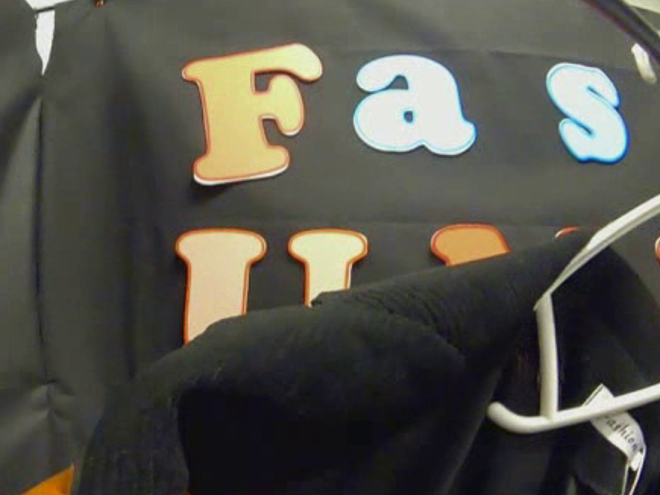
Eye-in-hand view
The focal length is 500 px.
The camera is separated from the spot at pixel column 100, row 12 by 107 cm.
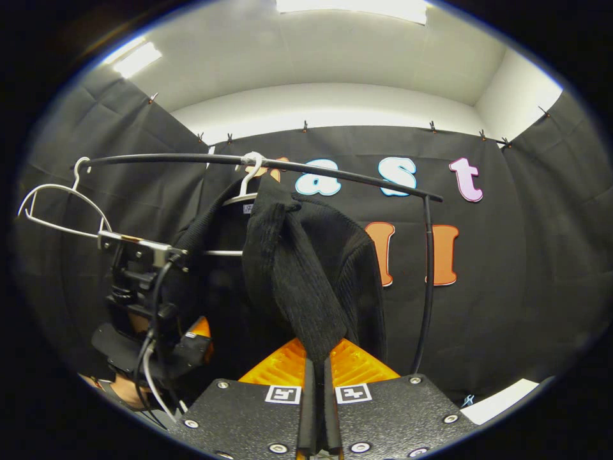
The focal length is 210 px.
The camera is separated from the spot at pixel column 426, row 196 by 41 cm.
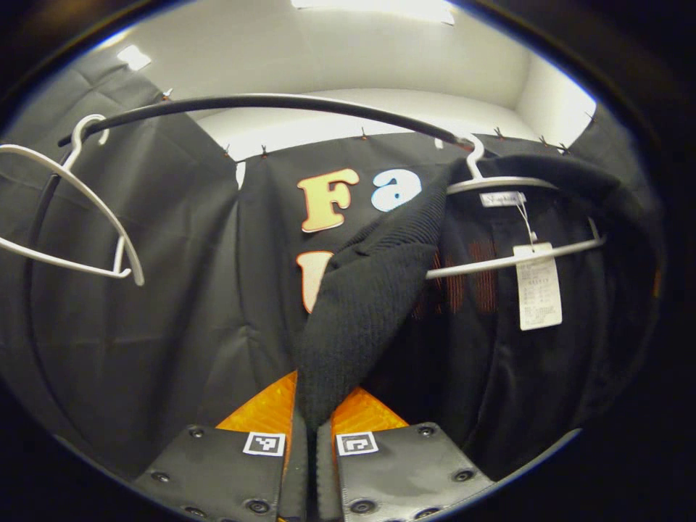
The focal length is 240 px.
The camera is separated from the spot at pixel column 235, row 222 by 109 cm.
